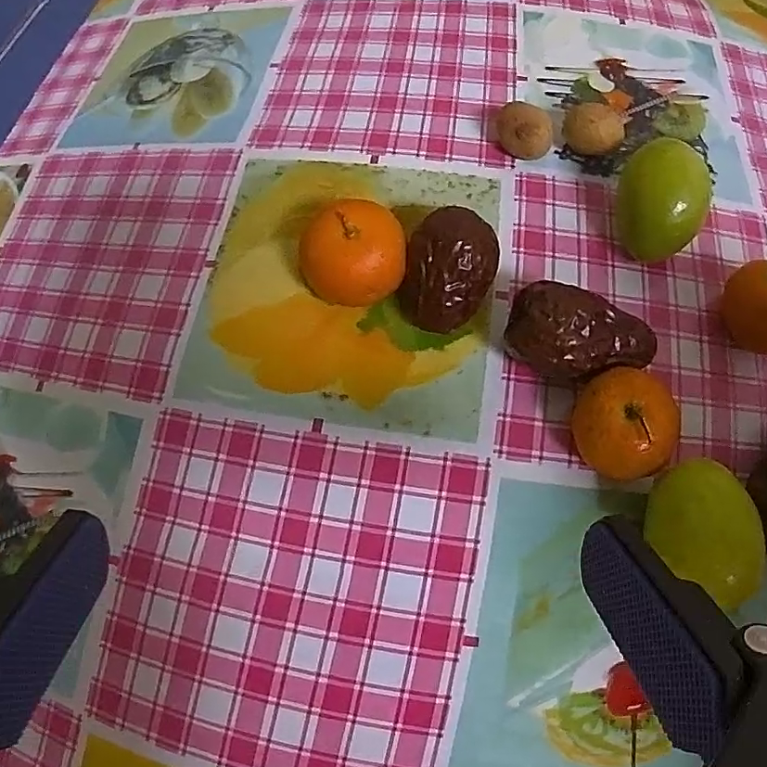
Does nudging the green fruit located at column 703, row 526 on its left side, as the camera sees it, move it closer or farther, relative to the orange located at column 353, row 245?
(A) closer
(B) farther
(B)
Which has less clearance from the photo's top edge, the green fruit located at column 703, row 526 or the orange located at column 353, row 245?
(A) the orange
(B) the green fruit
(A)
If the image were rotated 90 degrees counterclockwise, would the green fruit located at column 703, row 526 be above or below the orange located at column 353, row 245?
(A) below
(B) above
(B)
